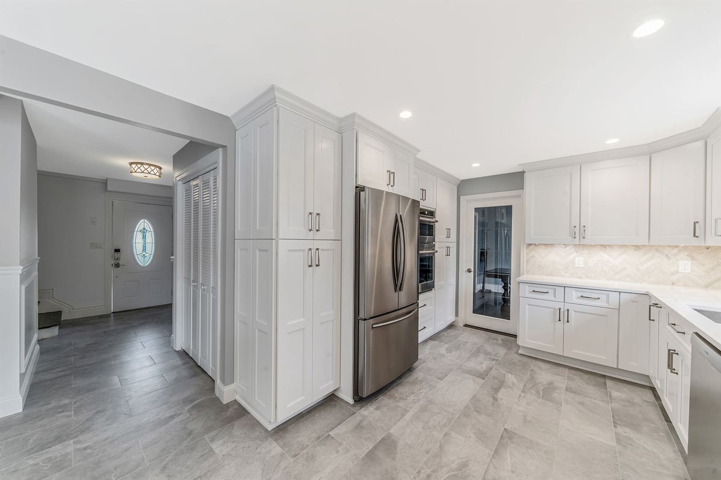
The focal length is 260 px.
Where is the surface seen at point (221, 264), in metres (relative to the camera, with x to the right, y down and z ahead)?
(-1.27, 0.23, 2.43)

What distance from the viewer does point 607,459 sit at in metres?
1.77

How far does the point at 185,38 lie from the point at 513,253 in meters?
4.44

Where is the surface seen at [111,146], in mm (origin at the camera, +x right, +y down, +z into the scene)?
(-3138, -1174, 3338)

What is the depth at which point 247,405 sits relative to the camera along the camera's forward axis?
7.39 feet

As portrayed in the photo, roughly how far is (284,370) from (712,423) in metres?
2.43

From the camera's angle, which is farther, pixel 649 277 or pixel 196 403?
pixel 649 277

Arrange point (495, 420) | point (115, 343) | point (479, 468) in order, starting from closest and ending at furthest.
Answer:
point (479, 468)
point (495, 420)
point (115, 343)

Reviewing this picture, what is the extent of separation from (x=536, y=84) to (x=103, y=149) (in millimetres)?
4844

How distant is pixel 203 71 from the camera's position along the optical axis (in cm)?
174

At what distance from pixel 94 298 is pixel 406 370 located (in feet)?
19.3

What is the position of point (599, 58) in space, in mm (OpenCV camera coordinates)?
(1420, -1076, 1570)

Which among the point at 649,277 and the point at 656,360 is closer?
the point at 656,360

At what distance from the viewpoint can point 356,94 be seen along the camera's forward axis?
2.00 meters

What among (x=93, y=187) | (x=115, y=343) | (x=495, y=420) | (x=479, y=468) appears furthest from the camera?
(x=93, y=187)

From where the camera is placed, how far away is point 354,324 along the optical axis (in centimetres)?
237

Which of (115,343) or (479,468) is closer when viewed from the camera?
(479,468)

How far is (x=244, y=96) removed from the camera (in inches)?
80.7

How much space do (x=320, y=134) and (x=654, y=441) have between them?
136 inches

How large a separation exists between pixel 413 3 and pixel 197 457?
292 centimetres

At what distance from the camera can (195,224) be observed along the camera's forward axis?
10.0 feet

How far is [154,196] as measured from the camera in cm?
554

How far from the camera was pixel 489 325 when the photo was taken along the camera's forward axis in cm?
432
